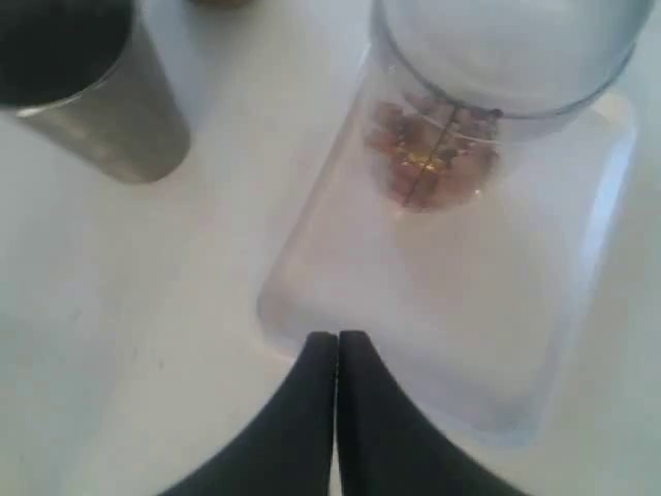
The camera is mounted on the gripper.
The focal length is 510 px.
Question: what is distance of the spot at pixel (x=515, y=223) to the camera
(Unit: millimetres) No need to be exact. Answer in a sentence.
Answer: I'd estimate 322 mm.

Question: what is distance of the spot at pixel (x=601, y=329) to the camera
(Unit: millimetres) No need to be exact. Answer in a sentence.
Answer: I'd estimate 305 mm.

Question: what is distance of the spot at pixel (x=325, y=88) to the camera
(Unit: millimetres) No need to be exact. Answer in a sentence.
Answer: I'd estimate 348 mm.

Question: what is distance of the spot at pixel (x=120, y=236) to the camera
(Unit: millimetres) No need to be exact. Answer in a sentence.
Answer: I'd estimate 321 mm.

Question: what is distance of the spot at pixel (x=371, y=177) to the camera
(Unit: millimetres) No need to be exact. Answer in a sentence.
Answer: I'd estimate 329 mm.

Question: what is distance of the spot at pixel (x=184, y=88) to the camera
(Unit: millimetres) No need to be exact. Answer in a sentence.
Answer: I'd estimate 348 mm.

